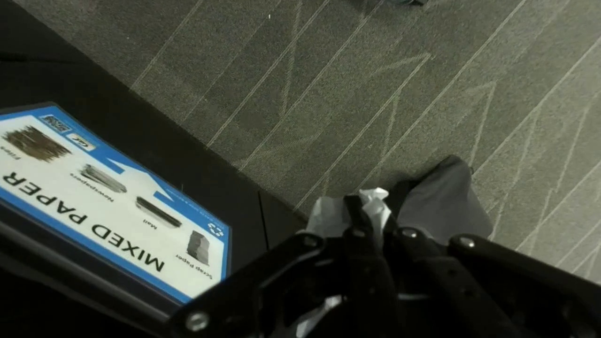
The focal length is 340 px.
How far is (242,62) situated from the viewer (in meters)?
0.896

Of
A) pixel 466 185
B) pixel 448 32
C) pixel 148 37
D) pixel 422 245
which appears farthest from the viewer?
pixel 466 185

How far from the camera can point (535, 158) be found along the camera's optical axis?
1103 mm

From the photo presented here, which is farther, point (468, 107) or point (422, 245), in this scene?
point (468, 107)

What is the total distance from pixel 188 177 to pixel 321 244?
1.673 feet

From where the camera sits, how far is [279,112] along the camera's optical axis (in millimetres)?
948

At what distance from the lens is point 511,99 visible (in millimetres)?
1039

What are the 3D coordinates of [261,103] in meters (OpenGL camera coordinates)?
(-0.108, 0.181, -0.933)

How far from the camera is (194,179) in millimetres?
605

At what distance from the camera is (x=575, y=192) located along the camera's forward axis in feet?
3.780

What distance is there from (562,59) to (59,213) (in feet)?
4.203

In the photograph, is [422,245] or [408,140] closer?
[422,245]

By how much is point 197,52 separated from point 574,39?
3.537 ft

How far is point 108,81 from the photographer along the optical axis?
2.371 ft

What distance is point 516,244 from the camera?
1.183 metres

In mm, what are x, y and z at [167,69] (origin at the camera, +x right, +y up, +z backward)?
(-338, 256, -871)

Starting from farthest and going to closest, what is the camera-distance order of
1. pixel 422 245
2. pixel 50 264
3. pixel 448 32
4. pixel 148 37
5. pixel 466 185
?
pixel 466 185 → pixel 448 32 → pixel 148 37 → pixel 50 264 → pixel 422 245

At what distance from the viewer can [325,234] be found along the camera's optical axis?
0.150 meters

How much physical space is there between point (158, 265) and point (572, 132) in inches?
50.15

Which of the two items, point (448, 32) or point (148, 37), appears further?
point (448, 32)

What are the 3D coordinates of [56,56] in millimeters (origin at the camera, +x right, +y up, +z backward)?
(-449, 209, -631)

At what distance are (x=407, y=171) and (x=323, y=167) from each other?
0.266 m

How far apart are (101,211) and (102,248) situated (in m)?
0.053
